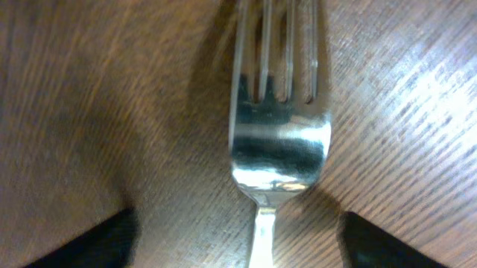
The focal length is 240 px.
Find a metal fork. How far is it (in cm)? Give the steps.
Position in the image: (280, 125)
Endpoints: (229, 133), (330, 133)
Span in pixels = 330 - 229 = 101 px
Actual span: about 2.8 cm
Distance = focal length * actual span / span in pixels = 240 * 2.8 / 101 = 6.7 cm
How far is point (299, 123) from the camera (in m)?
0.065
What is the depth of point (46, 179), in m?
0.086
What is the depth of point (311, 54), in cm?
6.7
